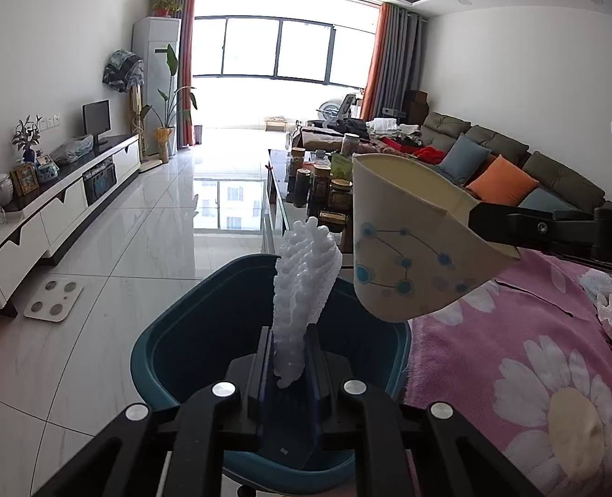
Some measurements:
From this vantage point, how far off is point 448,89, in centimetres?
233.4 cm
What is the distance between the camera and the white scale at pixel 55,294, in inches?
33.0 in
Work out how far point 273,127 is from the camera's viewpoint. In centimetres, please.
379.1 cm
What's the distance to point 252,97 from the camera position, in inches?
143.2 in
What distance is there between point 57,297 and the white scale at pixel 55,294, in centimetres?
3.0 cm
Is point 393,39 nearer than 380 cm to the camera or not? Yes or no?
Yes
